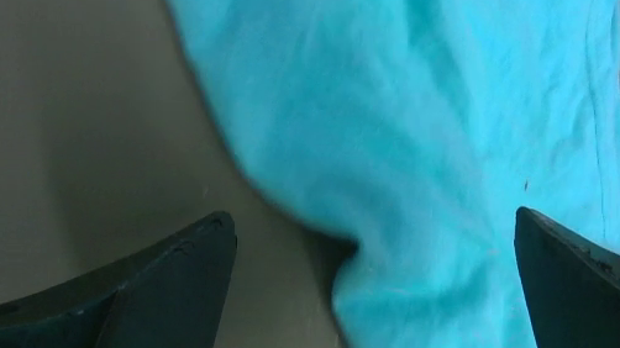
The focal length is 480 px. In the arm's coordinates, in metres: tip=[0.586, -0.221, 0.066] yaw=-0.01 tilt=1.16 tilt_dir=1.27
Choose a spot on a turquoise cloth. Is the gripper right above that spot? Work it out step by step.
Turquoise cloth: at (400, 35)
Spot straight below the gripper: (329, 226)
Offset right in the image ~ 0.028 m
Offset up in the image ~ 0.079 m
Image right, in the arm's axes = (cos(yaw), sin(yaw)) = (cos(-0.01), sin(-0.01)) = (1.000, -0.010)
Image up, in the arm's axes = (-sin(yaw), cos(yaw)) = (0.010, 1.000)
Move = offset right * image right + offset up * image up = 0.028 * (1.000, -0.010) + 0.079 * (0.010, 1.000) = (0.029, 0.079) m
Target = tip + move = (0.586, -0.221) + (0.029, 0.079) = (0.615, -0.142) m
Length of the move = sqrt(0.029**2 + 0.079**2) = 0.084 m
Lined up (within 0.02 m)? 0.084 >= 0.02, so no
